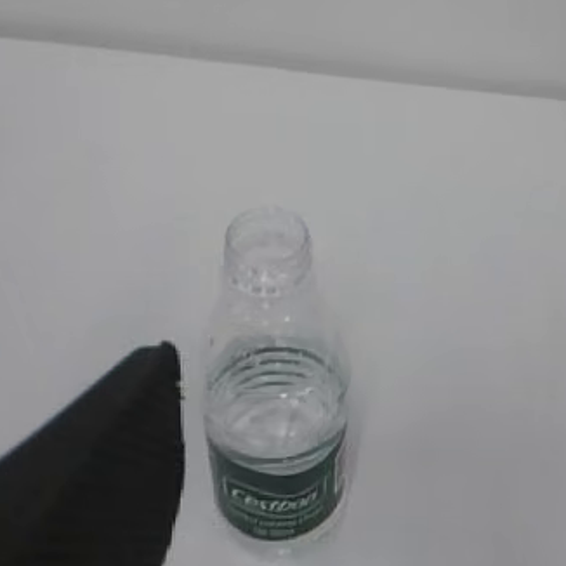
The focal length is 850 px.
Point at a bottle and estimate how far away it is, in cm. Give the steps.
Position in the image: (273, 393)
Edge pixels: (206, 378), (348, 374)
Apparent span = sqrt((348 - 206)^2 + (378 - 374)^2) = 142 px
Real span: about 5.3 cm
Distance = focal length * real span / apparent span = 850 * 5.3 / 142 = 31.7 cm
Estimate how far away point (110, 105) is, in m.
0.607
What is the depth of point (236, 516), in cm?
35.2
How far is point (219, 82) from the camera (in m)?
0.636
